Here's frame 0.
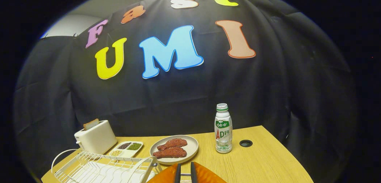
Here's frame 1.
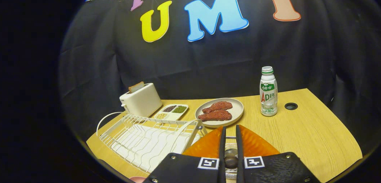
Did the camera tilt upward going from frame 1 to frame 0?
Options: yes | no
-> yes
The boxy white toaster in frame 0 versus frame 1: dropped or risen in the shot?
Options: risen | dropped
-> dropped
